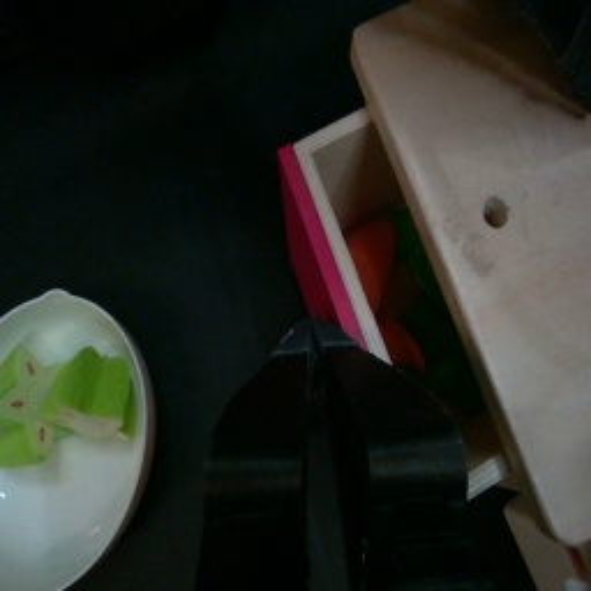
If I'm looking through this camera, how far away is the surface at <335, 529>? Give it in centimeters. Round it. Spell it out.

twenty centimetres

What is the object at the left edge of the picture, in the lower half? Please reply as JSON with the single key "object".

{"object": "white dish"}

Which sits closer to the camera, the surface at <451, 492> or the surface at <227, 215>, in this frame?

the surface at <451, 492>

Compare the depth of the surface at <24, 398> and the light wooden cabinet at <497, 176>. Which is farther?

the surface at <24, 398>

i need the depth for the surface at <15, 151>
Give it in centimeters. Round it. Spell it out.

twenty-six centimetres

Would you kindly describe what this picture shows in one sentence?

A black gripper reaches towards a partly open drawer holding red and green items in a small wooden cabinet, with a white dish of green pieces to the left on a dark surface.

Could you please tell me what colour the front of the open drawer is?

The front of the drawer is bright pink.

